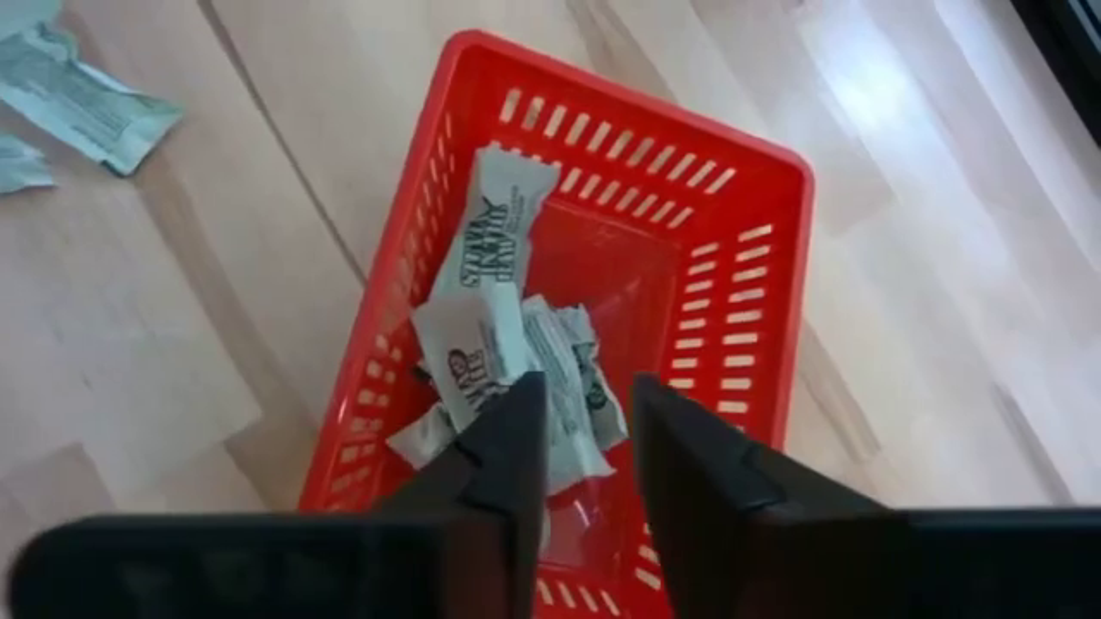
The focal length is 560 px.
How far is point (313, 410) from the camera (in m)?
0.17
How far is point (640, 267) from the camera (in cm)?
20.2
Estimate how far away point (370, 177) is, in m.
0.18
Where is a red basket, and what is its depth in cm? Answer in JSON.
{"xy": [671, 232], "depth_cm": 20.3}
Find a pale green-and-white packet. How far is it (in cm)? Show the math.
Pixel: (112, 121)
Edge pixels: (53, 135), (97, 69)
Size in the image = √((97 - 53)² + (135 - 69)²) = 79 px
Physical size ≈ 2.3 cm
Distance from the camera = focal length × physical size / size in the image = 560 × 2.3 / 79 = 16.3 cm
